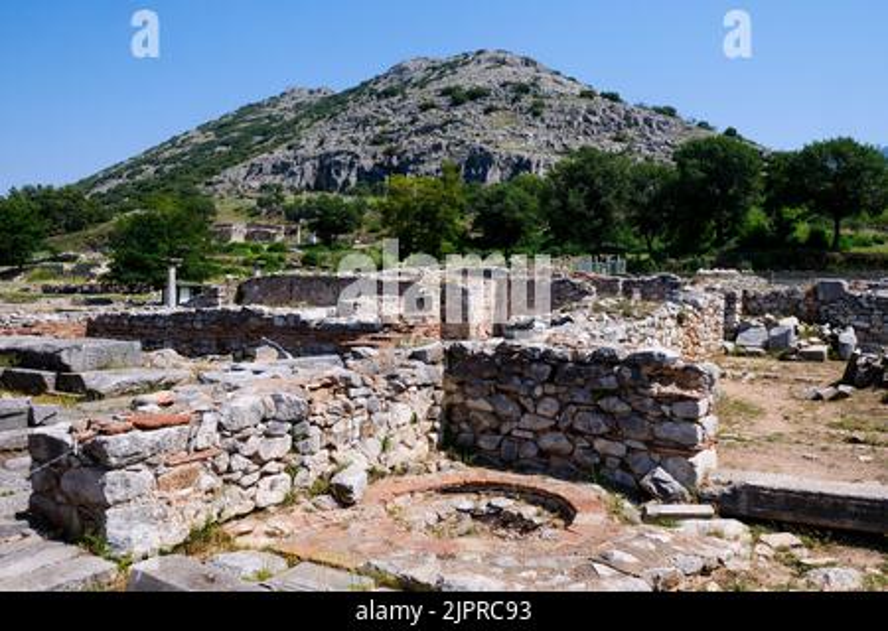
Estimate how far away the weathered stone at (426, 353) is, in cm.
759.4
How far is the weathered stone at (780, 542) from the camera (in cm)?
560.9
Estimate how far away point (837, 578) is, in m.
4.945
